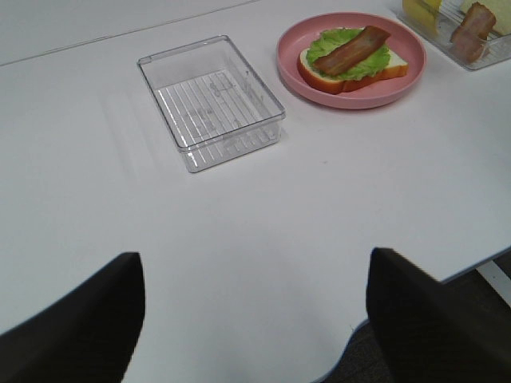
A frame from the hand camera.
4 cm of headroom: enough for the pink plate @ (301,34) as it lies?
Yes.

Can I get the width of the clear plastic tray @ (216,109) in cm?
13.7

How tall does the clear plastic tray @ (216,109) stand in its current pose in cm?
4.6

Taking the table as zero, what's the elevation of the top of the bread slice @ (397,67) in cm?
2.5

